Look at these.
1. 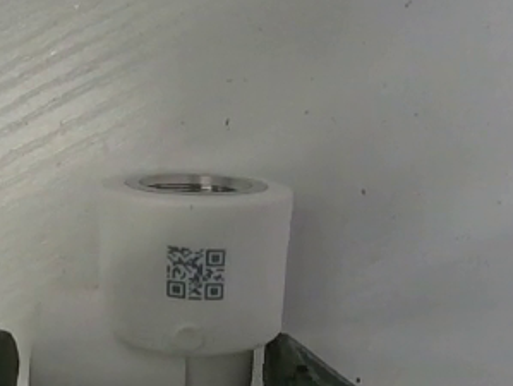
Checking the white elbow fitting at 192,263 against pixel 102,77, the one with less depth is the white elbow fitting at 192,263.
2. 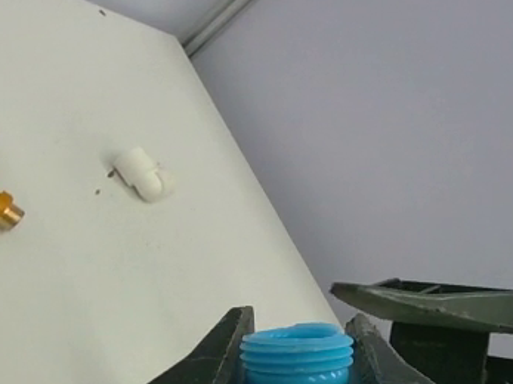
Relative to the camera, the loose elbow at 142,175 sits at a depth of 62.3cm.
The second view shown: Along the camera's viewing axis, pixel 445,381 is 25.5cm out.
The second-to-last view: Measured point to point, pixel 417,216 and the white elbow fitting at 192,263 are 6.2cm apart.
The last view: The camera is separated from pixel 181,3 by 94.1cm.
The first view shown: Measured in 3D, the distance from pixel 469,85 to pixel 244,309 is 7.2cm.
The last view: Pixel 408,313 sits 23.8cm from the camera.
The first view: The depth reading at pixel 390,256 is 16.0cm.
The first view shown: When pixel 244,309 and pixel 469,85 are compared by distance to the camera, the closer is pixel 244,309.
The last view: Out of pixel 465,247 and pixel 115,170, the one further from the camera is pixel 465,247.
